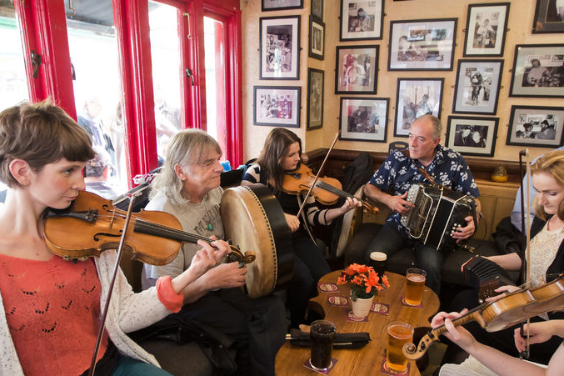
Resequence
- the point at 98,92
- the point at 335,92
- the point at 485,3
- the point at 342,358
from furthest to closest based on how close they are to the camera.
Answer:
the point at 335,92 → the point at 485,3 → the point at 98,92 → the point at 342,358

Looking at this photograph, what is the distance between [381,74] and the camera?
13.6 ft

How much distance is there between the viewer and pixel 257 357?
1.91 metres

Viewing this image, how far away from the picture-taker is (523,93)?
12.1ft

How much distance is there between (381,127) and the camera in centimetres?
426

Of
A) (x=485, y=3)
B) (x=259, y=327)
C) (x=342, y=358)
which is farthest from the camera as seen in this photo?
(x=485, y=3)

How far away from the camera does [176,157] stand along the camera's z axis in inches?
82.6

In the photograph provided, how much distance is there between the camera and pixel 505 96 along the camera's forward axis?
148 inches

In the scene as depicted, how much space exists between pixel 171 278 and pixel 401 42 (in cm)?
337

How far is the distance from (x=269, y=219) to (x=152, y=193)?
674mm

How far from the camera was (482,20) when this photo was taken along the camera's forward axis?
3.68 meters

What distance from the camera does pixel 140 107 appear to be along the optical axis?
2850 mm

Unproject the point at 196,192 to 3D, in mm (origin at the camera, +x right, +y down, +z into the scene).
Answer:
(-471, 26, 2166)

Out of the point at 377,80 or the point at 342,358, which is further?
the point at 377,80

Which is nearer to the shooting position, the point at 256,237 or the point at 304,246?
the point at 256,237

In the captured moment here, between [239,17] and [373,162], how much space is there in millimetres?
2012

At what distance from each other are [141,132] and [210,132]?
3.50 ft

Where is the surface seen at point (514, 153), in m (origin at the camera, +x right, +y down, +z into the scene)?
(2.27, -0.33, 3.85)

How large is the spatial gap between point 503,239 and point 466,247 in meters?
0.28

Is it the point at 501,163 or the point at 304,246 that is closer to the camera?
the point at 304,246

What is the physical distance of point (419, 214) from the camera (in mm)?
2979

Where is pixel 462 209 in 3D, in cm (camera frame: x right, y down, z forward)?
(128, 16, 279)

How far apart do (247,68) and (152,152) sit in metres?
1.56
